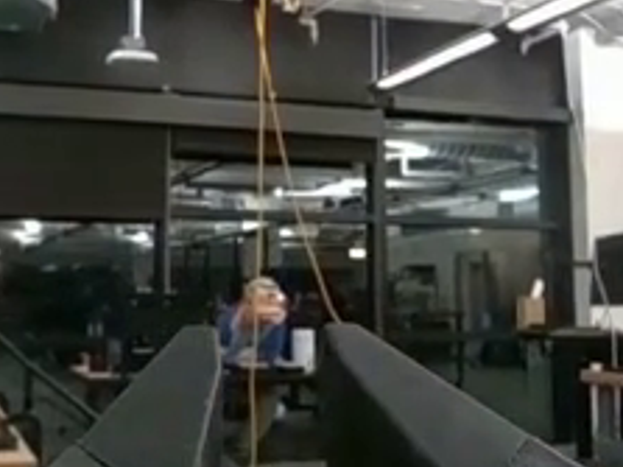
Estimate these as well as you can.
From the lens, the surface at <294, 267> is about 4906 millimeters away.
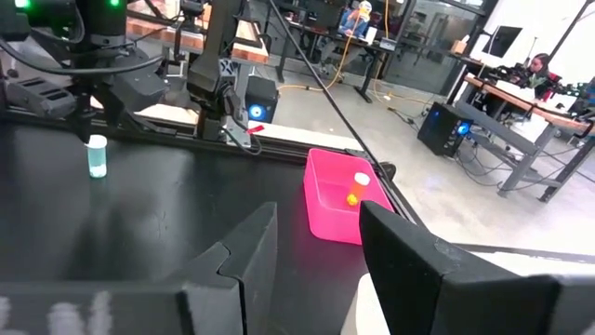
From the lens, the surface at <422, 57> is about 4437 millimeters away.
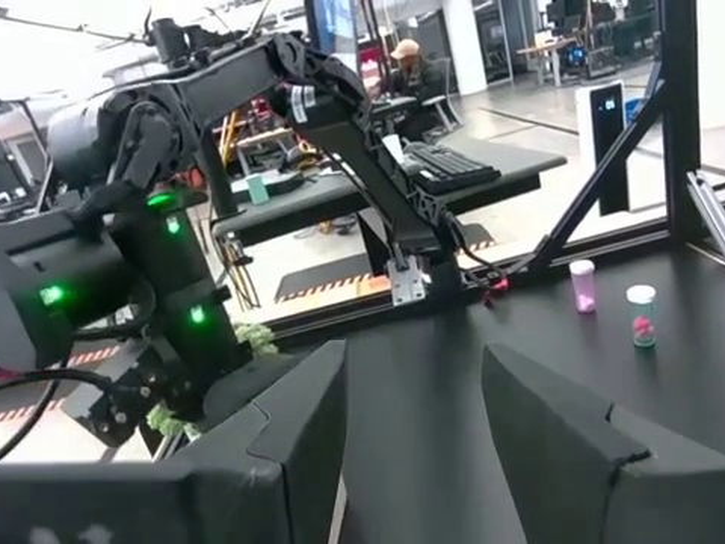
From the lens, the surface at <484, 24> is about 4886 millimeters away.
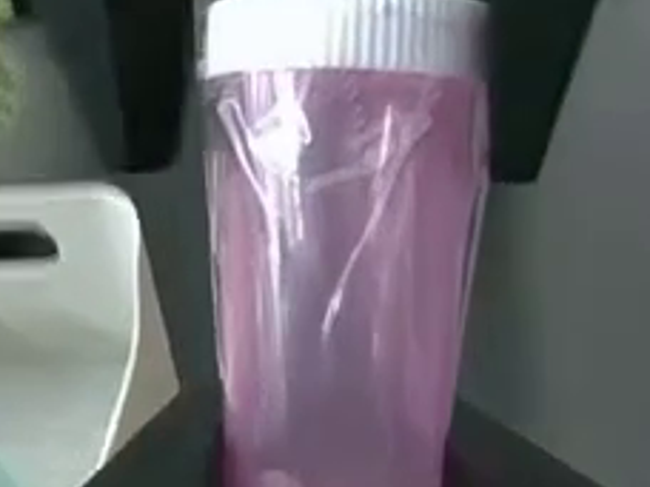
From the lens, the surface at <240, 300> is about 84 millimeters away.
